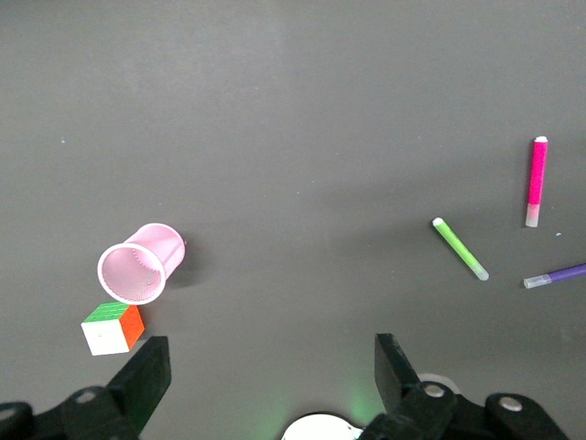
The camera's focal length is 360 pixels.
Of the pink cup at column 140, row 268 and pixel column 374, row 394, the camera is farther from pixel column 374, row 394.
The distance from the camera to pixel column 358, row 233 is 0.544 metres.
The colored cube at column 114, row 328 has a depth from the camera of 0.541 metres.
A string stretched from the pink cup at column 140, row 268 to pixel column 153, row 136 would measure 0.197 metres.
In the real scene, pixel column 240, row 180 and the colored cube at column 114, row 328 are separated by 0.299 metres, point to point.
